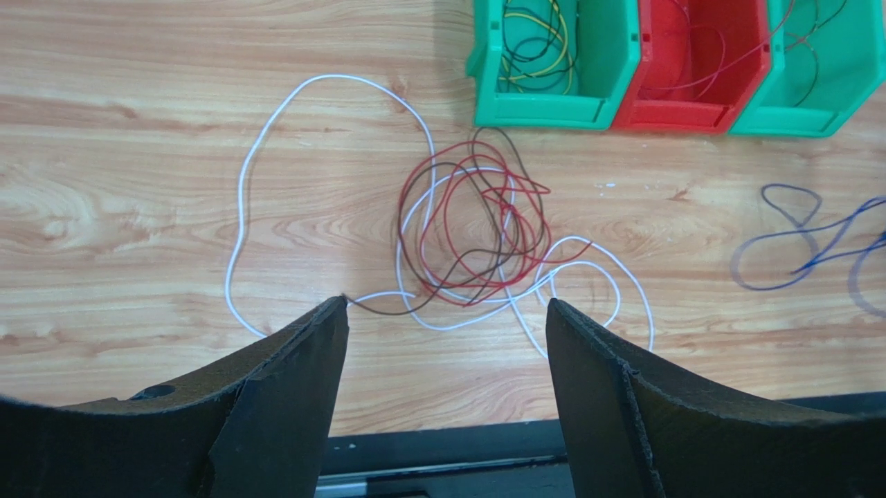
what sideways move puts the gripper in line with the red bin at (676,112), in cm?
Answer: right 19.8 centimetres
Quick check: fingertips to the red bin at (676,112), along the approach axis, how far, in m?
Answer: 0.266 metres
